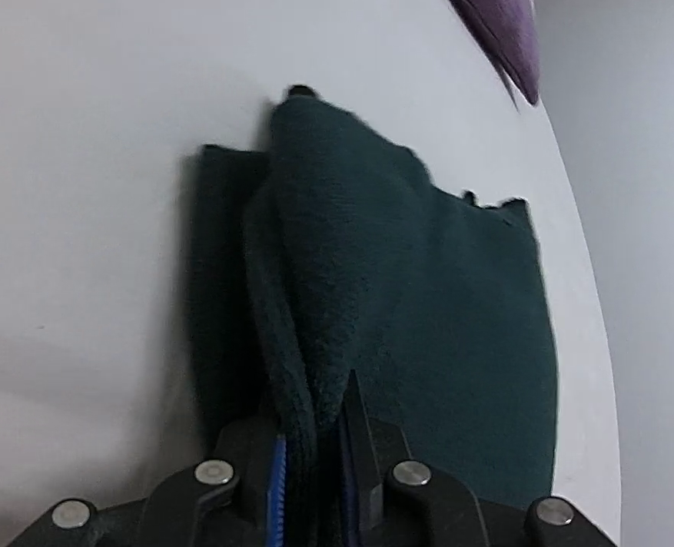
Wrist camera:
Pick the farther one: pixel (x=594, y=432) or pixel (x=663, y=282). Pixel (x=663, y=282)
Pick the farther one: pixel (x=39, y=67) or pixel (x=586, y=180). Pixel (x=586, y=180)
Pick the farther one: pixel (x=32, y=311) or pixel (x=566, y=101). Pixel (x=566, y=101)
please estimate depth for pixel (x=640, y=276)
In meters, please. 1.44m
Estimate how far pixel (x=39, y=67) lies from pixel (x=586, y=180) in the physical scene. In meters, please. 1.97m
